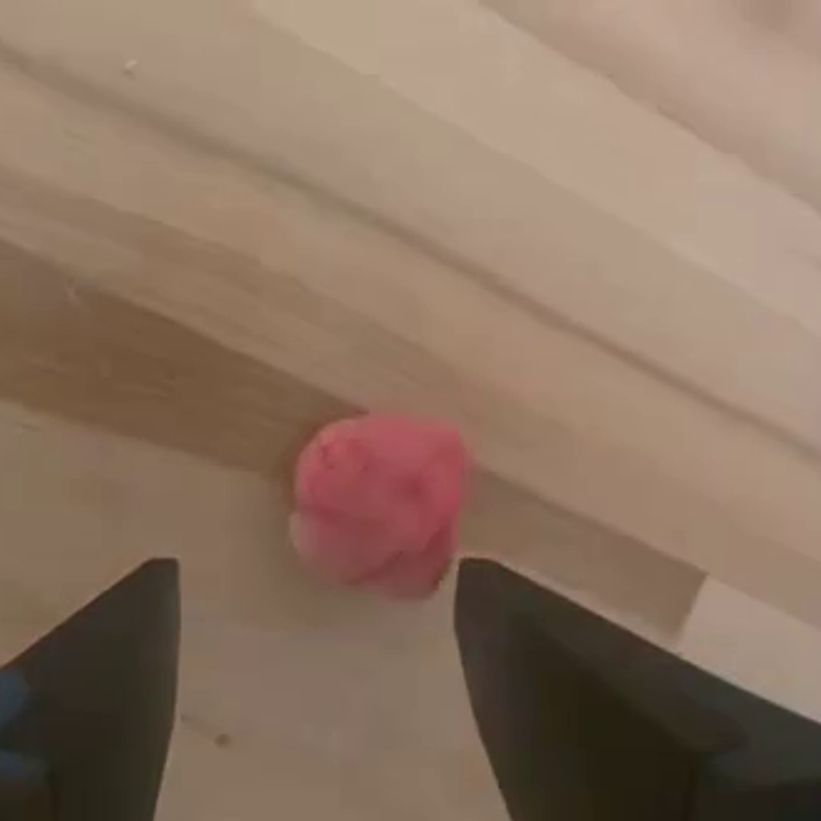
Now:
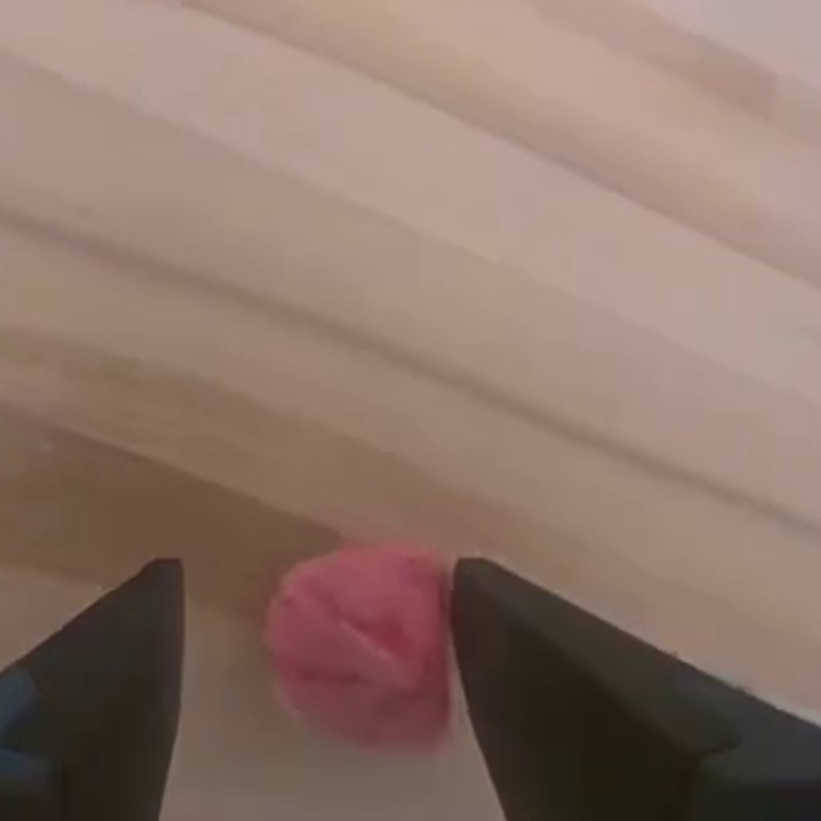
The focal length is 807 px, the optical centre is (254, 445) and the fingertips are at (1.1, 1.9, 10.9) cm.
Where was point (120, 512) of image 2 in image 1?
[147, 370]
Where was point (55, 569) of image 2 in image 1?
[86, 419]
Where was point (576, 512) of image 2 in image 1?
[573, 404]
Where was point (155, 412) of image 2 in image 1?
[184, 279]
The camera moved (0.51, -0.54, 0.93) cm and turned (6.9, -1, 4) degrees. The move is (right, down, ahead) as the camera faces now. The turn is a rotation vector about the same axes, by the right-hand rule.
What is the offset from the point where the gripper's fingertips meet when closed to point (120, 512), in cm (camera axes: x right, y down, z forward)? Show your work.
Match in image 1: (147, 370)
Lens distortion: small
Without the rotation = (147, 370) rotated by (-6.9, 1, -4) degrees = (160, 474)
Shift in x = 160 - 120 = 40 px
Pixels from centre = 160 - 254 = -94 px
Depth = (focal length · move right - pixels from centre · move ahead) / shift = (807 · 0.51 - (-94) · 0.93) / 40 = (411.57 - (-87.42)) / 40 = 498.99 / 40 = 12.5 cm
Right of the camera = (x - centre x) · depth / focal length = (120 - 254) · 12.5 / 807 = -2.1 cm
Down from the camera = (y - centre y) · depth / focal length = (512 - 445) · 12.5 / 807 = 1.0 cm
Offset = (right, down, depth) - fingertips = (-2.1, 1.0, 12.5) - (1.1, 1.9, 10.9) = (-3.2, -0.9, 1.6) cm
If I closed now, would that point be between the fingertips? no
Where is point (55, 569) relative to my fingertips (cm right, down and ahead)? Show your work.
Match in image 1: (86, 419)
Lens distortion: small
Without the rotation = (86, 419) rotated by (-6.9, 1, -4) degrees = (102, 528)
Shift in x = 102 - 55 = 47 px
Pixels from centre = 102 - 254 = -152 px
Depth = (focal length · move right - pixels from centre · move ahead) / shift = (807 · 0.51 - (-152) · 0.93) / 47 = (411.57 - (-141.36)) / 47 = 552.93 / 47 = 11.8 cm
Right of the camera = (x - centre x) · depth / focal length = (55 - 254) · 11.8 / 807 = -2.9 cm
Down from the camera = (y - centre y) · depth / focal length = (569 - 445) · 11.8 / 807 = 1.8 cm
Offset = (right, down, depth) - fingertips = (-2.9, 1.8, 11.8) - (1.1, 1.9, 10.9) = (-4.0, -0.1, 0.9) cm
If I closed now, would that point be between the fingertips? maybe
